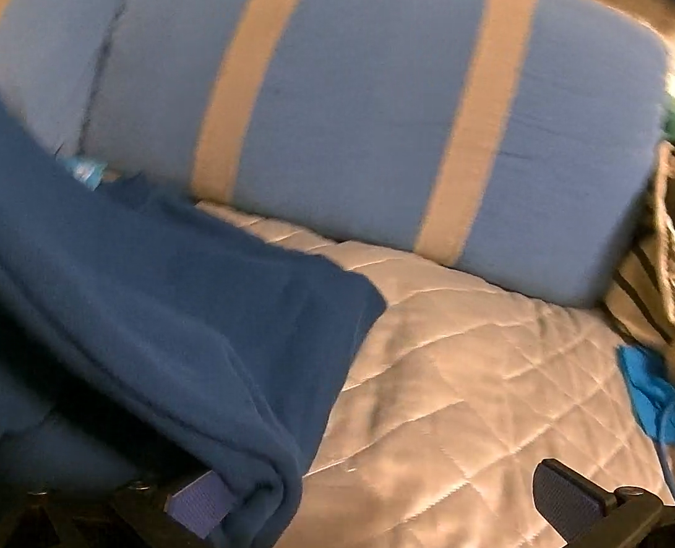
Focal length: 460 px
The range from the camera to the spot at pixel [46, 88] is 42 cm.
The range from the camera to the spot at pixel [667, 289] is 34 cm.
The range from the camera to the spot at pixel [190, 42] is 40 cm.
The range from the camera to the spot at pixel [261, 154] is 41 cm.
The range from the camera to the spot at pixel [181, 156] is 42 cm.
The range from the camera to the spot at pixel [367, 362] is 28 cm.
